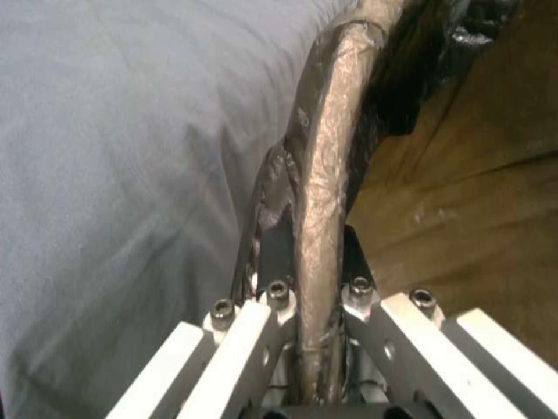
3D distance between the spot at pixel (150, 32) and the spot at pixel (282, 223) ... 16 centimeters
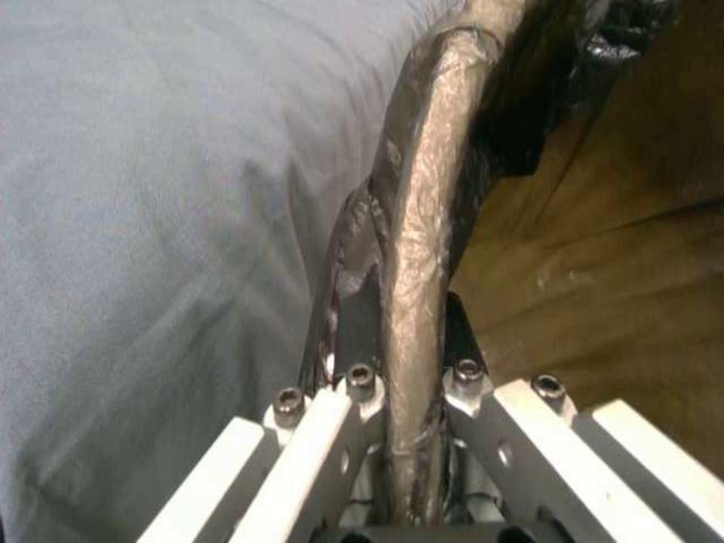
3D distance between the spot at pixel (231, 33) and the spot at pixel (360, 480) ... 21 centimeters
